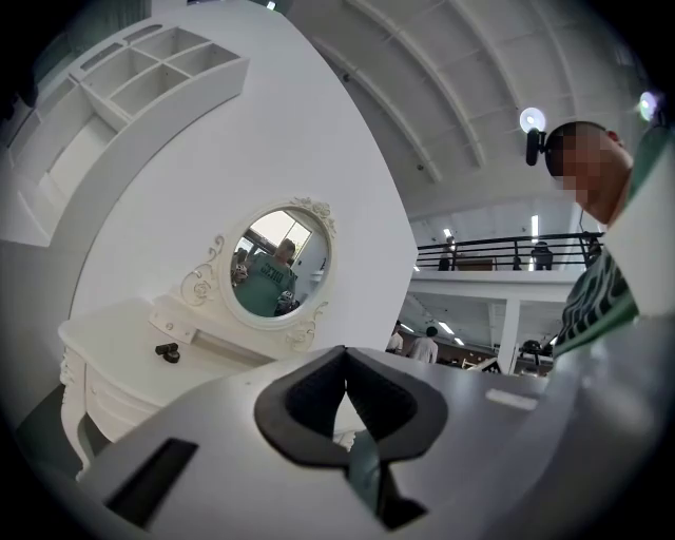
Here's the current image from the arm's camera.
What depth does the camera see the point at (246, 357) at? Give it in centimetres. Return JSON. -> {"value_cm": 60.0}
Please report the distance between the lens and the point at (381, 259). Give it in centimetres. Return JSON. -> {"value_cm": 129.7}
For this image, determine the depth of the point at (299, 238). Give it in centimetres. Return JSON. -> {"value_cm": 85.5}
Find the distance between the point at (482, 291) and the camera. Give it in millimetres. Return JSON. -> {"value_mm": 2987}
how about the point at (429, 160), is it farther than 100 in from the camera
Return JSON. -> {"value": true}
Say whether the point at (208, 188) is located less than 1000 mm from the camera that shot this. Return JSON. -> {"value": true}
